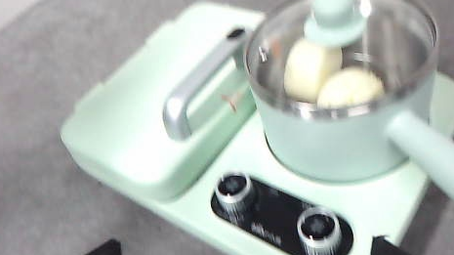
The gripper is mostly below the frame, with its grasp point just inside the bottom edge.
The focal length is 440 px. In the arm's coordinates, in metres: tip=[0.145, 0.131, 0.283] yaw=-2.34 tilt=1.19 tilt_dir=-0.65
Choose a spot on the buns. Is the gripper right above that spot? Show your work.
Buns: at (334, 79)
Where the gripper would land: below the image
Gap right in the image: about 0.041 m
Gap up in the image: about 0.241 m
Image right, in the arm's axes = (cos(yaw), sin(yaw)) = (cos(-2.34), sin(-2.34)) = (-0.696, -0.718)
Image up, in the arm's axes = (-sin(yaw), cos(yaw)) = (0.718, -0.696)
Move = gap right * image right + gap up * image up = 0.041 * (-0.696, -0.718) + 0.241 * (0.718, -0.696) = (0.145, -0.197) m
Target = tip + move = (0.145, 0.131) + (0.145, -0.197) = (0.290, -0.066) m
Distance to move = sqrt(0.145^2 + (-0.197)^2) = 0.245 m
Lined up (within 0.02 m)? 0.245 >= 0.02, so no
